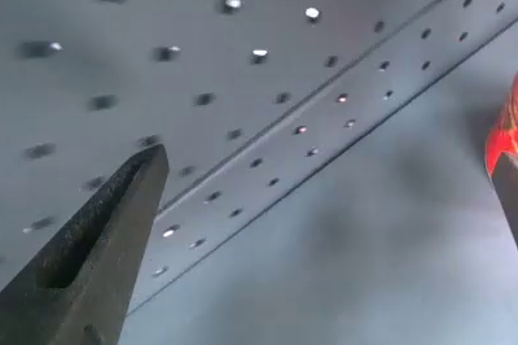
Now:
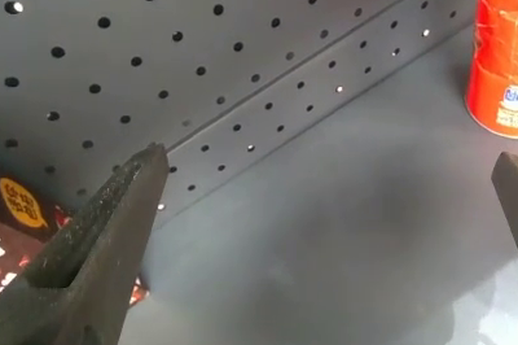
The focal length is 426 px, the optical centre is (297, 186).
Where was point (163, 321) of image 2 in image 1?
out of view
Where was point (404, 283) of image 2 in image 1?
out of view
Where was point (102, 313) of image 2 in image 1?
on the gripper
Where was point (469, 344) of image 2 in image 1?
out of view
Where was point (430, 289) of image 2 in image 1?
out of view
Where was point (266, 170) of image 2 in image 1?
[230, 261]
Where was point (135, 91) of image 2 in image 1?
out of view
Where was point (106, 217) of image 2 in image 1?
on the gripper
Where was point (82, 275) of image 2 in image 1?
on the gripper
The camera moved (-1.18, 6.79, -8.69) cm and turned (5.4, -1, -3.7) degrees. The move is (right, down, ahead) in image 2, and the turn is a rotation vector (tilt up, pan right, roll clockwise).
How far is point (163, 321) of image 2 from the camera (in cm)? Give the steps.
Match in image 1: out of view, so can't triangulate
Depth by eye ≈ 26.5 cm
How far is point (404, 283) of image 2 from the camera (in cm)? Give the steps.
Match in image 1: out of view, so can't triangulate
Depth by eye ≈ 23.9 cm
